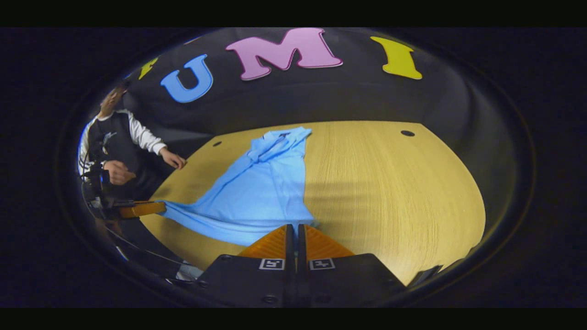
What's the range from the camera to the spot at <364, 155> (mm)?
348 mm
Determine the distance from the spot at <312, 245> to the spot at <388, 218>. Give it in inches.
7.3 in
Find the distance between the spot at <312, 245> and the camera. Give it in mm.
100 mm
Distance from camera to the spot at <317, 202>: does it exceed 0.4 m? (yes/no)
No
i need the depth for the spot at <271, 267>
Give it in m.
0.063 m
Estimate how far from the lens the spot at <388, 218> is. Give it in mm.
195 mm
